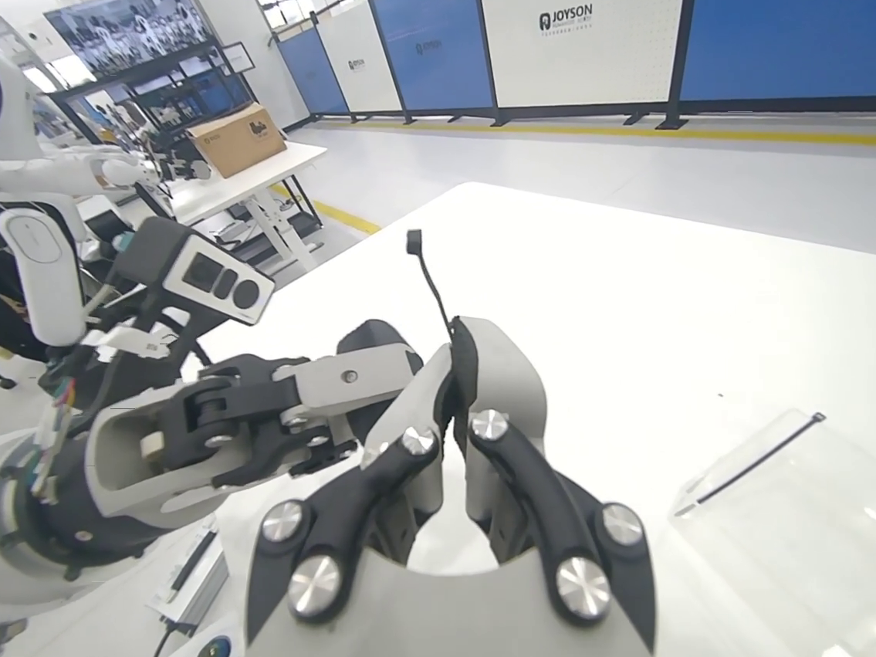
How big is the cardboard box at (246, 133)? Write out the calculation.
Physical size ≈ 30.2 cm
Opposite edges: (203, 155), (272, 121)
Apparent size = √((272 − 203)² + (155 − 121)²) = 77 px
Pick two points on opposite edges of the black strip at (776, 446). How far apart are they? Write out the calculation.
Physical size ≈ 9.8 cm
Opposite edges: (697, 503), (822, 414)
Apparent size = √((822 − 697)² + (503 − 414)²) = 153 px
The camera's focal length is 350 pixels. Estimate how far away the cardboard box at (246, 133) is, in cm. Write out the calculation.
Distance = focal length × physical size ÷ apparent size = 350 × 30.2 ÷ 77 = 137.3 cm
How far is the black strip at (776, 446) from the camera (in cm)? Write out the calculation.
Distance = focal length × physical size ÷ apparent size = 350 × 9.8 ÷ 153 = 22.4 cm
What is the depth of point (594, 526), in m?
0.071
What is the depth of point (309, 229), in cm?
229.9
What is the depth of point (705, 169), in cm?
157.9
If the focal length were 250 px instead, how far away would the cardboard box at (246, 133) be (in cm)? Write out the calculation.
Distance = focal length × physical size ÷ apparent size = 250 × 30.2 ÷ 77 = 98.1 cm
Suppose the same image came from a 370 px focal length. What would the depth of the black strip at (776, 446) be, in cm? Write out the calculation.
Distance = focal length × physical size ÷ apparent size = 370 × 9.8 ÷ 153 = 23.7 cm
